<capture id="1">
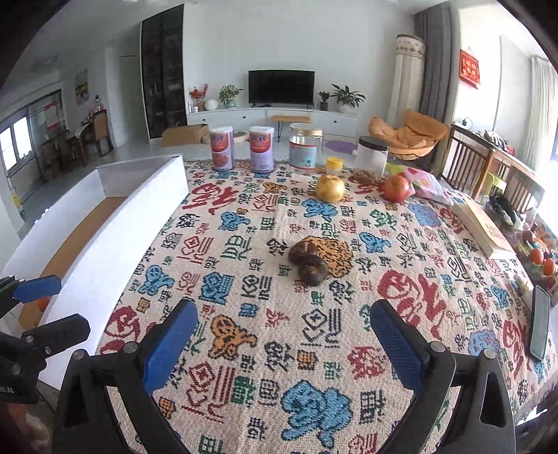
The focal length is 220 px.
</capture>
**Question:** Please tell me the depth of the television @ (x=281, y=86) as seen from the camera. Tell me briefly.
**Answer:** The television @ (x=281, y=86) sits 227.8 cm from the camera.

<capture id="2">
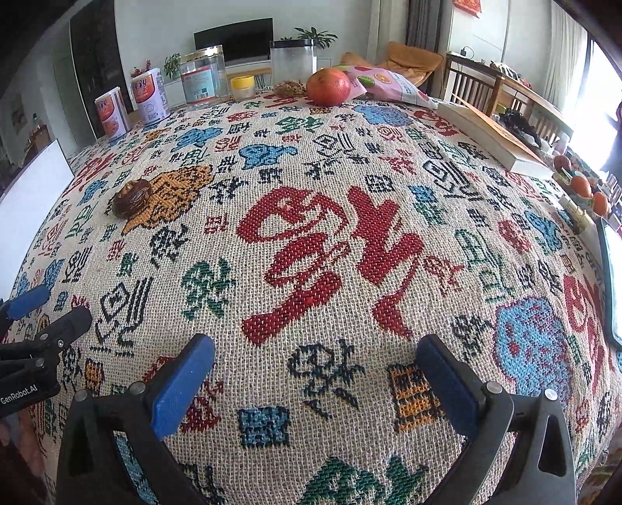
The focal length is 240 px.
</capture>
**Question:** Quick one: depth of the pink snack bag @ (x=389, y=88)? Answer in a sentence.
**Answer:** The distance from the camera to the pink snack bag @ (x=389, y=88) is 31.5 cm.

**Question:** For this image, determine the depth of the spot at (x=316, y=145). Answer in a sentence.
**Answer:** The spot at (x=316, y=145) has a depth from the camera of 22.3 cm.

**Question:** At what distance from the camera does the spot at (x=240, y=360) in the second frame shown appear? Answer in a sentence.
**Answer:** The camera sees the spot at (x=240, y=360) in the second frame shown at a depth of 10.5 cm.

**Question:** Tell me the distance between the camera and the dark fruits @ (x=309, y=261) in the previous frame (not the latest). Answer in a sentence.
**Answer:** The z-distance from the camera to the dark fruits @ (x=309, y=261) in the previous frame (not the latest) is 28.5 cm.

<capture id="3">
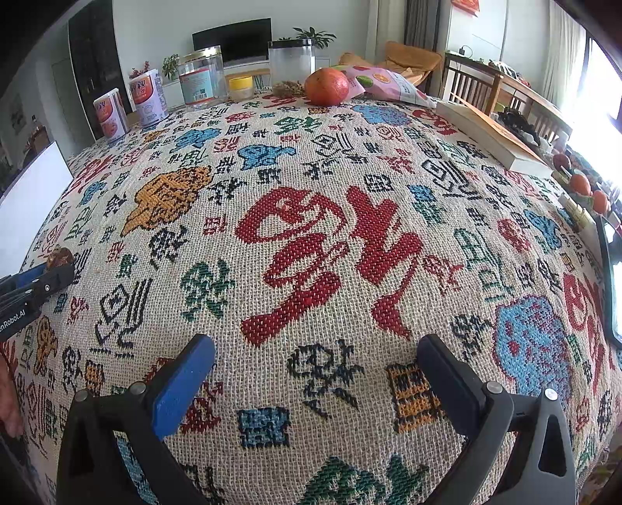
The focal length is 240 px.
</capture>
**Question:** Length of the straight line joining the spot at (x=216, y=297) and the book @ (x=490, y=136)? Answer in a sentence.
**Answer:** The vector from the spot at (x=216, y=297) to the book @ (x=490, y=136) has a length of 38.8 cm.

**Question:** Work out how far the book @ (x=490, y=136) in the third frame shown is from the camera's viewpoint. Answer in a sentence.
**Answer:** Looking through the camera, the book @ (x=490, y=136) in the third frame shown is about 23.7 cm away.

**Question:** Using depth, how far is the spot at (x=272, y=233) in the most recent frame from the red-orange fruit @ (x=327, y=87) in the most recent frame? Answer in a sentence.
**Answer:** The 3D distance between the spot at (x=272, y=233) in the most recent frame and the red-orange fruit @ (x=327, y=87) in the most recent frame comes to 26.8 cm.

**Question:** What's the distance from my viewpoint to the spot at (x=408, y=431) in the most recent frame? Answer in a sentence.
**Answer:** Along the camera's viewing axis, the spot at (x=408, y=431) in the most recent frame is 8.3 cm out.

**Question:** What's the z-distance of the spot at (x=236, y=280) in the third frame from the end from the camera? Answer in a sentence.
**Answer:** The z-distance from the camera to the spot at (x=236, y=280) in the third frame from the end is 29.1 cm.

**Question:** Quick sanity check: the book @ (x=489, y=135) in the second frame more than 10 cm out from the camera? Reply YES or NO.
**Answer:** YES

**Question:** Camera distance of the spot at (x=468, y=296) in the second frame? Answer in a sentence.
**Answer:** Relative to the camera, the spot at (x=468, y=296) in the second frame sits at a depth of 12.3 cm.

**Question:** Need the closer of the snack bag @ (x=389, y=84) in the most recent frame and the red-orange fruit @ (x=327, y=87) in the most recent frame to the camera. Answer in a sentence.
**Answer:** Comparing the snack bag @ (x=389, y=84) in the most recent frame and the red-orange fruit @ (x=327, y=87) in the most recent frame, the smaller distance from the camera belongs to the red-orange fruit.

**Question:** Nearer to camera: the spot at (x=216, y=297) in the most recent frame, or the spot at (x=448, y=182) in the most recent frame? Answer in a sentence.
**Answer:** When the spot at (x=216, y=297) in the most recent frame and the spot at (x=448, y=182) in the most recent frame are compared by distance to the camera, the closer is the spot at (x=216, y=297) in the most recent frame.

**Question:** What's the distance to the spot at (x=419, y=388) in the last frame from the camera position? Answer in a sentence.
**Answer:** The spot at (x=419, y=388) in the last frame is at a depth of 9.5 cm.

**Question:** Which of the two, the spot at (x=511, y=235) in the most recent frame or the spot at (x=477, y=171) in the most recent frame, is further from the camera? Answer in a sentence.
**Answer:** Measured from the camera, the farther of the spot at (x=511, y=235) in the most recent frame and the spot at (x=477, y=171) in the most recent frame is the spot at (x=477, y=171) in the most recent frame.

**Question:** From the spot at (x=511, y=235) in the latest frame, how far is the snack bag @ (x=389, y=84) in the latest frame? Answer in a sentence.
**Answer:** Measured point to point, the spot at (x=511, y=235) in the latest frame and the snack bag @ (x=389, y=84) in the latest frame are 33.6 cm apart.

